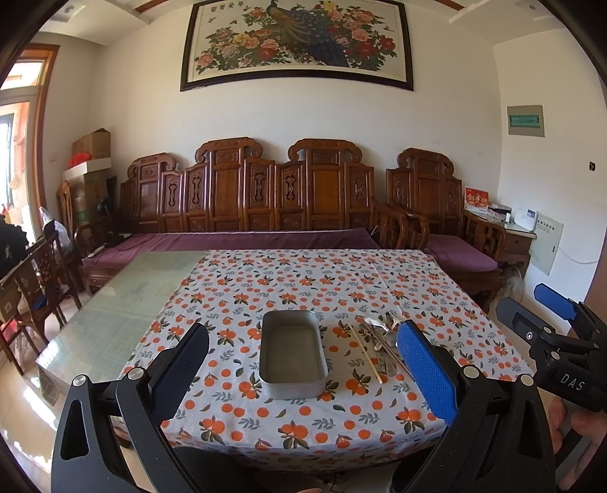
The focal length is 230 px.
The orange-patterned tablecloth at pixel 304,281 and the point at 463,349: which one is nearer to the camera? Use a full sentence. Depth-wise, of the orange-patterned tablecloth at pixel 304,281 and the point at 463,349, the nearer is the point at 463,349.
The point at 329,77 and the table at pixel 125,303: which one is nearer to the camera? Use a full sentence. Depth-wise, of the point at 329,77 and the table at pixel 125,303, the nearer is the table at pixel 125,303.
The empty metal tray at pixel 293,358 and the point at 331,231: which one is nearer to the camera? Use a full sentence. Depth-wise, of the empty metal tray at pixel 293,358 and the point at 331,231, the nearer is the empty metal tray at pixel 293,358.
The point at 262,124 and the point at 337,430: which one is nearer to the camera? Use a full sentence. Depth-wise, of the point at 262,124 and the point at 337,430, the nearer is the point at 337,430.
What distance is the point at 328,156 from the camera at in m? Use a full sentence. The point at 328,156 has a depth from the camera of 1.521 m.
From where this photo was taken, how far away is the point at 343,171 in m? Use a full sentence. The picture puts the point at 343,171 at a depth of 1.540 m.
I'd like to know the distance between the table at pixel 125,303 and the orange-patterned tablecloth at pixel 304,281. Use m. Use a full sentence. The straight-line distance between the table at pixel 125,303 and the orange-patterned tablecloth at pixel 304,281 is 0.616 m.
